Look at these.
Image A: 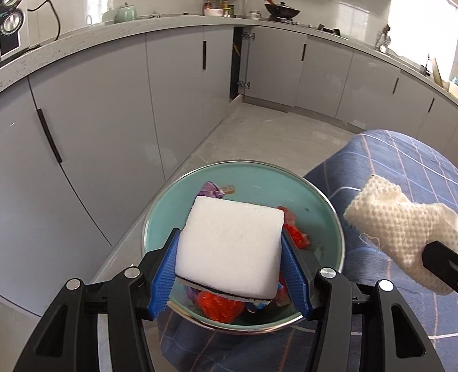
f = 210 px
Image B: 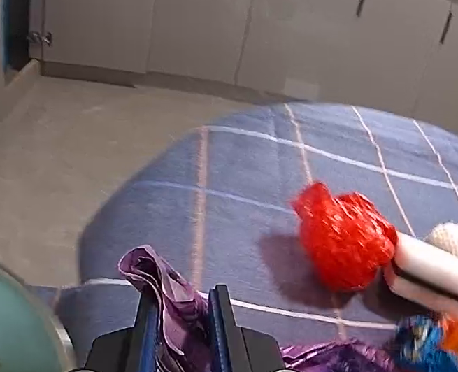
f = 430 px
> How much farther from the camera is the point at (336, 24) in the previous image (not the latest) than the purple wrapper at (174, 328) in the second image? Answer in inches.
49.8
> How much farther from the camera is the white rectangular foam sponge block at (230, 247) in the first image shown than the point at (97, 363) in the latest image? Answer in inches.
1.1
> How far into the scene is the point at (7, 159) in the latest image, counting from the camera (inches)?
48.9
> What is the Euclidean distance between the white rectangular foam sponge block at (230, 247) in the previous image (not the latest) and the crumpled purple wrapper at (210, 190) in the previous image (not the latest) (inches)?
7.2
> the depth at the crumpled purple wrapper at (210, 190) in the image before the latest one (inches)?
11.3
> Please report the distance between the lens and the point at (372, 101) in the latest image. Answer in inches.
73.5
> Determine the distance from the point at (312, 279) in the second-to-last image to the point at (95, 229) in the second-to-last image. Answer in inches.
27.8
